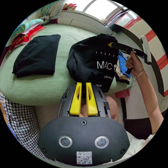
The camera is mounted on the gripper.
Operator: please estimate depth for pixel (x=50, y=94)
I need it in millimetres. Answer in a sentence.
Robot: The camera is separated from pixel (x=50, y=94) by 221 mm.
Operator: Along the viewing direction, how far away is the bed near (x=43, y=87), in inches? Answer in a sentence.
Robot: Looking through the camera, the bed near (x=43, y=87) is about 8.1 in away.
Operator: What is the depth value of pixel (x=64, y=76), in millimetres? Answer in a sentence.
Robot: Pixel (x=64, y=76) sits 270 mm from the camera.
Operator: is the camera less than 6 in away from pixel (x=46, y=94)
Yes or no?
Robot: No
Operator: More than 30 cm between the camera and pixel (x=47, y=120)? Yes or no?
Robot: Yes
